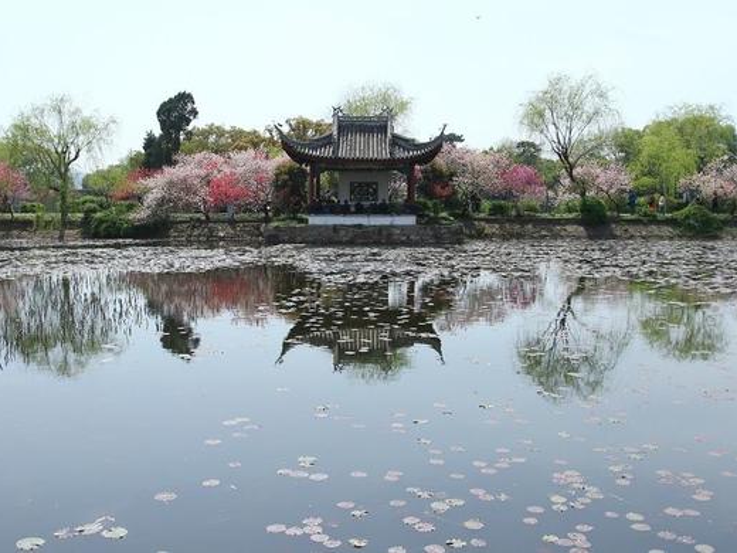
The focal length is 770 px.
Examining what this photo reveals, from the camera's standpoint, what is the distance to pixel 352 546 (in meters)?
4.74

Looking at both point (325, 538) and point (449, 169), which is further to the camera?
point (449, 169)

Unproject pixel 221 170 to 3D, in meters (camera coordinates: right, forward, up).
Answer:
(-8.33, 43.45, 5.99)

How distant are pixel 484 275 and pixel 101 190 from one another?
173 feet

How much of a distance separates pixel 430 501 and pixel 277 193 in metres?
37.5

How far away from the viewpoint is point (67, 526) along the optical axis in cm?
504

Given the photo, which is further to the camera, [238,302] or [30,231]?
[30,231]

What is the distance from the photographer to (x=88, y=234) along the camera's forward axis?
138 ft

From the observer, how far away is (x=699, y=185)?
4790 centimetres

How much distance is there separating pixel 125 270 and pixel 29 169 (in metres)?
36.3

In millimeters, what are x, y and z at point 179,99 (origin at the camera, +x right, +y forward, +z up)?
(-15998, 64660, 14917)

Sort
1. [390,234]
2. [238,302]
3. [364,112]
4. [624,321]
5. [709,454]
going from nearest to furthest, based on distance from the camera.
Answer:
[709,454], [624,321], [238,302], [390,234], [364,112]

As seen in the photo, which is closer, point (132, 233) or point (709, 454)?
point (709, 454)

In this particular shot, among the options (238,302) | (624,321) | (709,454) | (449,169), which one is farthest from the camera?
(449,169)

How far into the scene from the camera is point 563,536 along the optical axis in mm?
4864

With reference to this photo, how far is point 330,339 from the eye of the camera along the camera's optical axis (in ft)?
38.0

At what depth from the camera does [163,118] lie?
64134 mm

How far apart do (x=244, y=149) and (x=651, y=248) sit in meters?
33.9

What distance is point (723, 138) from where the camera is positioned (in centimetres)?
5810

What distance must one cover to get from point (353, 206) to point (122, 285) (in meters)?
21.2

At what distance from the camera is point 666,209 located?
48.8 meters

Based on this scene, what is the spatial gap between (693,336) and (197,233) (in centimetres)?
3223

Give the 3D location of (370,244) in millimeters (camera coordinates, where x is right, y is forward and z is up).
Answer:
(94, 35261, 1462)
